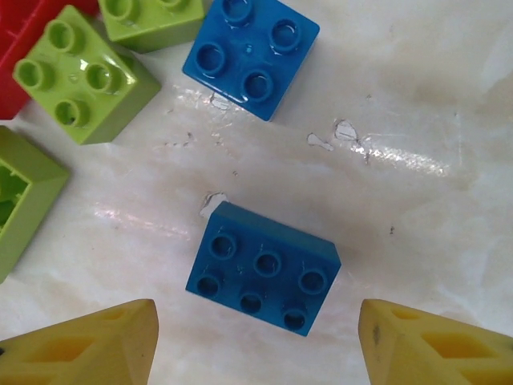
- Would a block dropped immediately to the image-right of the blue brick at (259, 266) crowd the space between the blue brick at (259, 266) and the lime brick at (88, 82)?
= no
- For a person standing opposite the camera and facing it, which side of the blue brick at (259, 266) is the lime brick at (88, 82) on from their point of view, right or left?
= right
